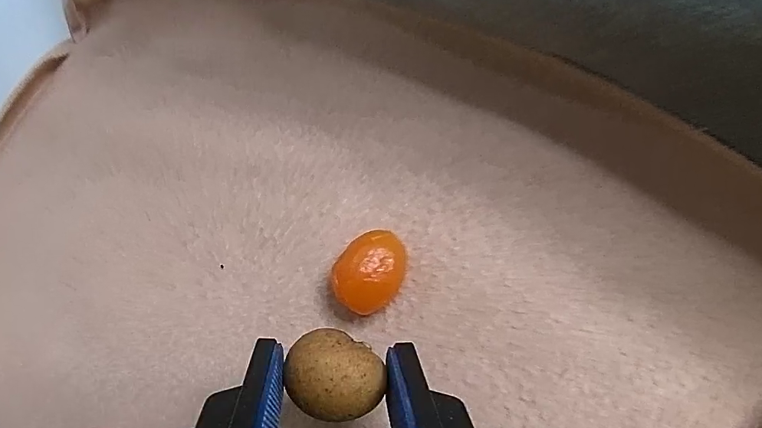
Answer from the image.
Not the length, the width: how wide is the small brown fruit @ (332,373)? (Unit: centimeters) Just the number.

2.6

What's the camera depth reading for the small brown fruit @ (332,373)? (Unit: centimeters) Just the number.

11.1

